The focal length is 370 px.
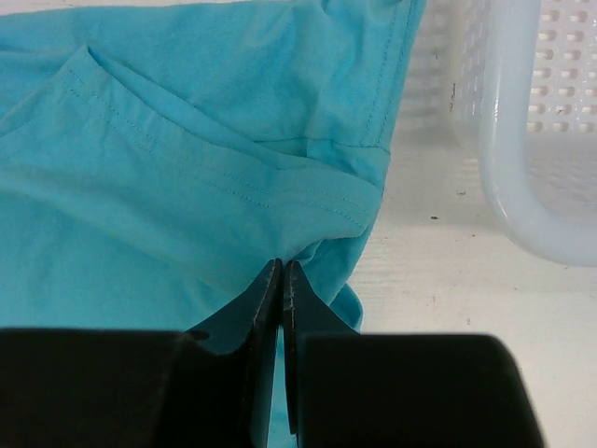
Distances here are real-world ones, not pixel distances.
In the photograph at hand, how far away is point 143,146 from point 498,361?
19.5 cm

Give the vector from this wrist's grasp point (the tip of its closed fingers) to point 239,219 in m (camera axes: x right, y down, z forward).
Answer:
(-0.025, -0.022, 0.045)

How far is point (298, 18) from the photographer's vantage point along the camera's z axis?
0.581 feet

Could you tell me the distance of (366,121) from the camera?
182 millimetres

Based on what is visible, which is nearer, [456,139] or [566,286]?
[456,139]

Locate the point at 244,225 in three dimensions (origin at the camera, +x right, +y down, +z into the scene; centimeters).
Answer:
(-2.9, -0.2, 19.4)

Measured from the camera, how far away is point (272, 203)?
191 mm

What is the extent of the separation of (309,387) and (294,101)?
6.90 inches

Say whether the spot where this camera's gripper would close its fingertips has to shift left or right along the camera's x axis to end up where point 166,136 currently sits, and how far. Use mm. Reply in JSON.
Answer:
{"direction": "left", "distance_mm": 63}

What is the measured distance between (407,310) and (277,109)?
0.144 metres

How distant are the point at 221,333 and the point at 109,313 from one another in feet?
0.554

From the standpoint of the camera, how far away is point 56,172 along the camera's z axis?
0.191m

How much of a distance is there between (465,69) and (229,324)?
7.57 inches

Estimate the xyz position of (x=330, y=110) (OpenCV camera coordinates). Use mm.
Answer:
(16, -59, 181)

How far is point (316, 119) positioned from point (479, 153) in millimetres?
93

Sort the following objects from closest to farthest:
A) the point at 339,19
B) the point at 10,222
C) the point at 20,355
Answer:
the point at 20,355 < the point at 339,19 < the point at 10,222

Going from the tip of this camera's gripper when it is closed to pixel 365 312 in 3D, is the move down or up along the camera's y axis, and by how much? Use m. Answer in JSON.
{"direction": "down", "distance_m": 0.035}

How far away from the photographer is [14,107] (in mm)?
186

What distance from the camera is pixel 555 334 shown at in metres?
0.240

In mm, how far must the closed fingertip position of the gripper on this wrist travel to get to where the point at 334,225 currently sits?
36

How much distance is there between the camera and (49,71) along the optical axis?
0.607 feet

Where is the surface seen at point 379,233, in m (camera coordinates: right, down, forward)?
(0.048, 0.002, 0.218)

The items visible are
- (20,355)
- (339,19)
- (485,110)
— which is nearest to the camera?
(20,355)

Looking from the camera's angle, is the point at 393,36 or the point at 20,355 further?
the point at 393,36

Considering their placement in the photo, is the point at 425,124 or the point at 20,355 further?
the point at 425,124

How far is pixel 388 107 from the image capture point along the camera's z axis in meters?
0.183

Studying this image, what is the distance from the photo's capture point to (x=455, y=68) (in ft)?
0.657
